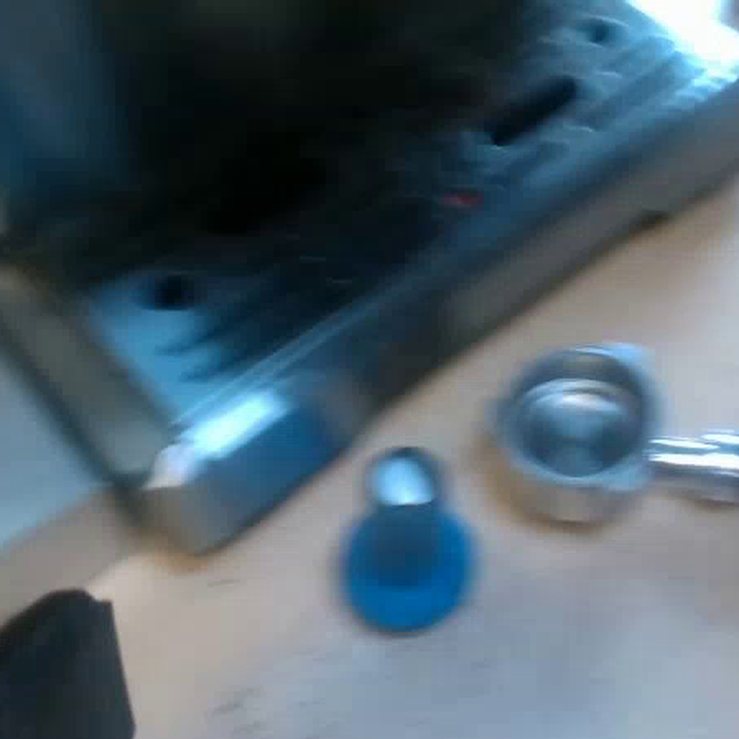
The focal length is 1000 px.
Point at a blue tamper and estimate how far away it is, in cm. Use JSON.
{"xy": [405, 547], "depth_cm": 31.5}
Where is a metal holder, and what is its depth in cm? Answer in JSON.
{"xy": [583, 432], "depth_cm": 38.1}
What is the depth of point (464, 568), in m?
0.35
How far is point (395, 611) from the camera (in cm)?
33.8
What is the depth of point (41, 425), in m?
0.34
